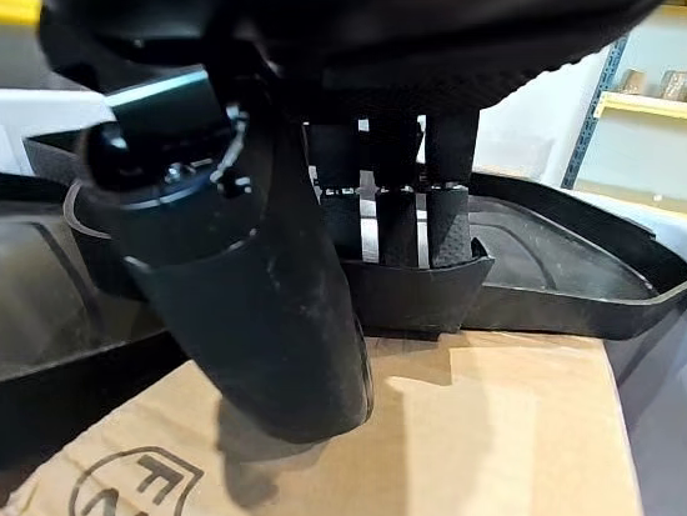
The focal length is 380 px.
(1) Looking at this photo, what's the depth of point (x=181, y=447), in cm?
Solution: 10.1 centimetres
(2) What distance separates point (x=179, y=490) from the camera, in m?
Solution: 0.091 metres
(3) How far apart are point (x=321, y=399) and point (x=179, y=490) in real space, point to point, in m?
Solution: 0.043 metres
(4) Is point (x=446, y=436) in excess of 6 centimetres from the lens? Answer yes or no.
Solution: yes
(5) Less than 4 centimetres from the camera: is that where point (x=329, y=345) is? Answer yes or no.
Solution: no
